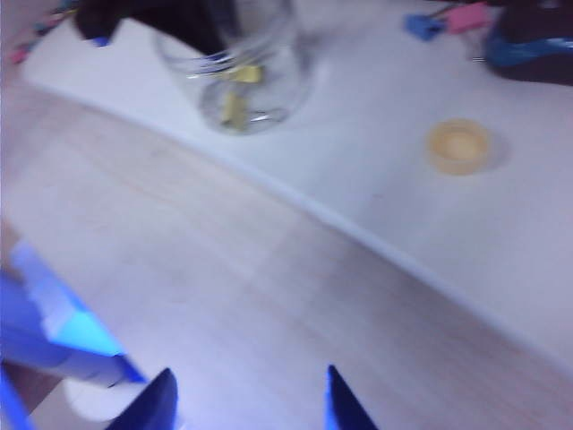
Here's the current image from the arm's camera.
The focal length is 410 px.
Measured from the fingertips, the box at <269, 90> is 26 cm away.
